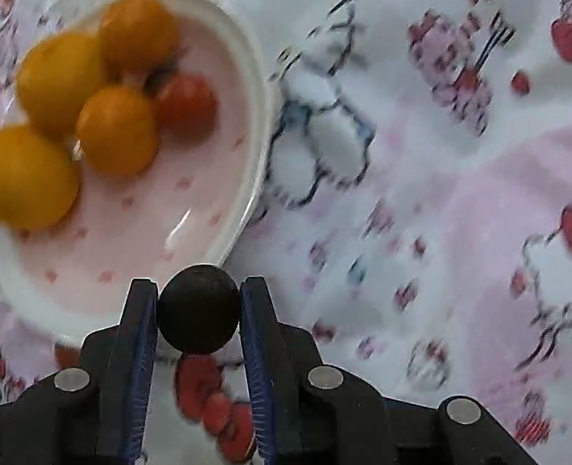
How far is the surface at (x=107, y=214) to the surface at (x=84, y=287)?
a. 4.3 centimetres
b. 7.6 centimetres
a.
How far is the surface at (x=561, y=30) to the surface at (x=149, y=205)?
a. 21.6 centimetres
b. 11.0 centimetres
a.
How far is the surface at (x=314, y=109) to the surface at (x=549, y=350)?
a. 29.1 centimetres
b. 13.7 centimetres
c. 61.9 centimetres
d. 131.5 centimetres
b.
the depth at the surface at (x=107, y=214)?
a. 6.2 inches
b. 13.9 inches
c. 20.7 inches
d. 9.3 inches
d.
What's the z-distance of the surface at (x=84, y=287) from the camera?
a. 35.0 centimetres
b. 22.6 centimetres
b.
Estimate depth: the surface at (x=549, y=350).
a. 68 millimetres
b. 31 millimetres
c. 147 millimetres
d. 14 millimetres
c.
